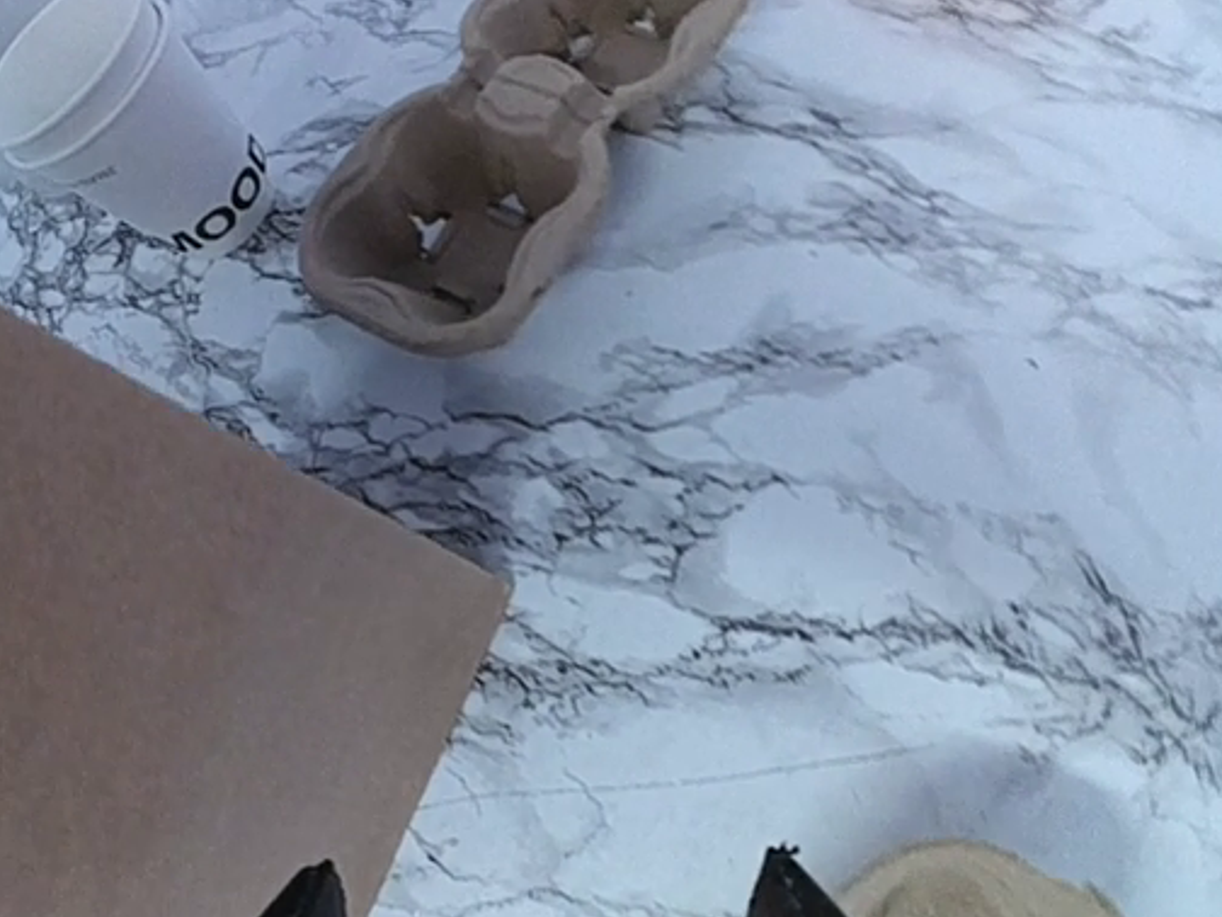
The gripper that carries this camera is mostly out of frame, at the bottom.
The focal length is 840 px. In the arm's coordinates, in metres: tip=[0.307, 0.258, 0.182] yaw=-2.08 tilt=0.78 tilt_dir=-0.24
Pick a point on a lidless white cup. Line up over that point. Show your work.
Lidless white cup: pixel (103, 107)
Spot straight below the gripper: (683, 794)
Offset right in the picture ≈ -0.175 m
Offset up in the picture ≈ 0.227 m
Picture right, in the arm's axes = (cos(yaw), sin(yaw)) = (cos(-2.08), sin(-2.08)) = (-0.487, -0.873)
Picture up, in the arm's axes = (-sin(yaw), cos(yaw)) = (0.873, -0.487)
Move = offset right × picture right + offset up × picture up = -0.175 × (-0.487, -0.873) + 0.227 × (0.873, -0.487) = (0.283, 0.042) m
Goal = tip + move = (0.307, 0.258) + (0.283, 0.042) = (0.590, 0.300) m
Length of the move = √(0.283² + 0.042²) = 0.286 m
Lined up already (within 0.02 m)? 0.286 ≥ 0.02, so no
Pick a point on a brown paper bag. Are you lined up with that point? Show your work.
Brown paper bag: pixel (112, 673)
Spot straight below the gripper: (683, 794)
Offset right in the picture ≈ -0.073 m
Offset up in the picture ≈ 0.029 m
Picture right, in the arm's axes = (cos(yaw), sin(yaw)) = (cos(-2.08), sin(-2.08)) = (-0.487, -0.873)
Picture up, in the arm's axes = (-sin(yaw), cos(yaw)) = (0.873, -0.487)
Move = offset right × picture right + offset up × picture up = -0.073 × (-0.487, -0.873) + 0.029 × (0.873, -0.487) = (0.061, 0.050) m
Goal = tip + move = (0.307, 0.258) + (0.061, 0.050) = (0.368, 0.308) m
Length of the move = √(0.061² + 0.050²) = 0.079 m
Lined up (within 0.02 m)? 0.079 ≥ 0.02, so no
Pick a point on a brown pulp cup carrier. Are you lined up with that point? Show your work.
Brown pulp cup carrier: pixel (469, 197)
Spot straight below the gripper: (683, 794)
Offset right in the picture ≈ -0.070 m
Offset up in the picture ≈ 0.226 m
Picture right, in the arm's axes = (cos(yaw), sin(yaw)) = (cos(-2.08), sin(-2.08)) = (-0.487, -0.873)
Picture up, in the arm's axes = (-sin(yaw), cos(yaw)) = (0.873, -0.487)
Move = offset right × picture right + offset up × picture up = -0.070 × (-0.487, -0.873) + 0.226 × (0.873, -0.487) = (0.231, -0.049) m
Goal = tip + move = (0.307, 0.258) + (0.231, -0.049) = (0.538, 0.209) m
Length of the move = √(0.231² + (-0.049)²) = 0.236 m
Lined up (within 0.02 m)? 0.236 ≥ 0.02, so no
